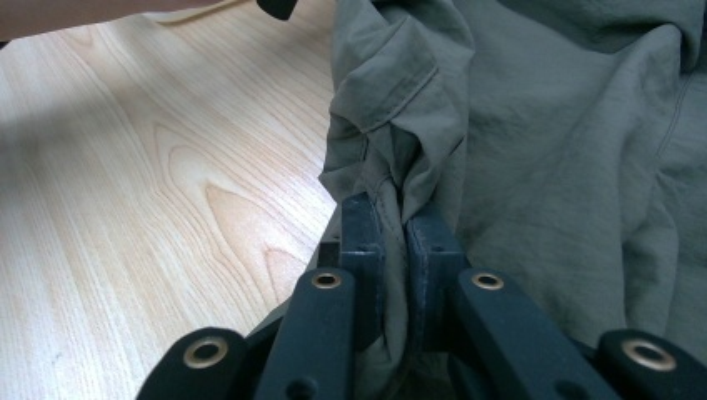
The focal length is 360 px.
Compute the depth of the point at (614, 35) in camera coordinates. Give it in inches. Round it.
8
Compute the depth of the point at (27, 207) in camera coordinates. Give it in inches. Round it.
8
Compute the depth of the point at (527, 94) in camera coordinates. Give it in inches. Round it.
7
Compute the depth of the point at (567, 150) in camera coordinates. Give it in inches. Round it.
7
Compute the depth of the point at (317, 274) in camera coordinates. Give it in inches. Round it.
3
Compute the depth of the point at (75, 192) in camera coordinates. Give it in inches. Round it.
8
